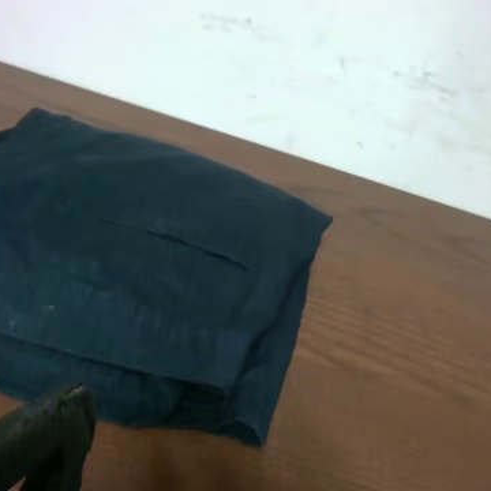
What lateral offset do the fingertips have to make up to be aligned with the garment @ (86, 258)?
left by 13.2 centimetres
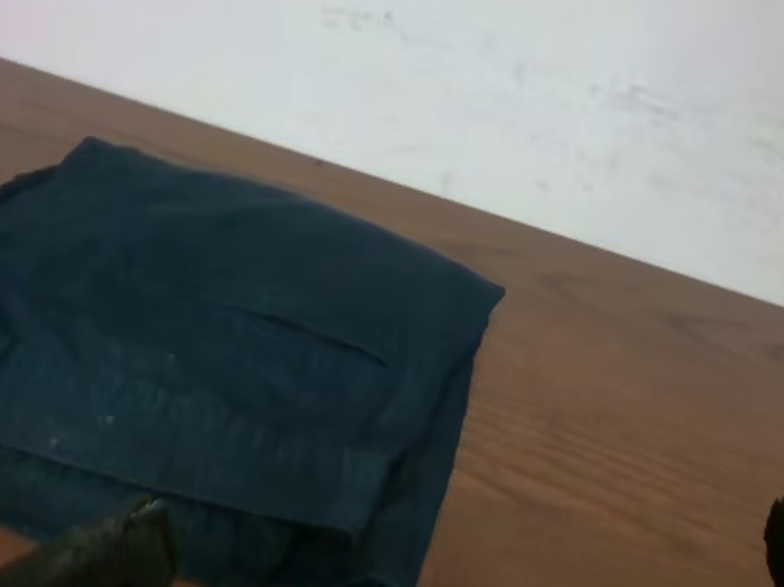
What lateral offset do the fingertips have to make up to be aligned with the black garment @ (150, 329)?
left by 14.4 centimetres
